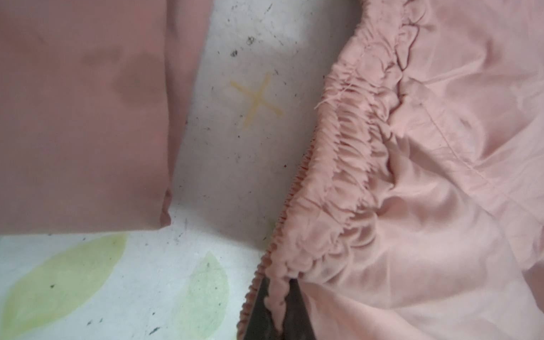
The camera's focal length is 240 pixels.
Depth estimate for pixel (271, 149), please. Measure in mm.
140 mm or so.

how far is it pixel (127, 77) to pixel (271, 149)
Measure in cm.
Around 7.8 cm, point to point.

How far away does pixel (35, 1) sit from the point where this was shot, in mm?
It's roughly 75 mm from the lens.

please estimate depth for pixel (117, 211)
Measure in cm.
Estimated at 9.2 cm.

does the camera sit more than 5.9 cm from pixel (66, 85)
Yes

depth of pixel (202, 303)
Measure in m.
Estimated at 0.139 m.

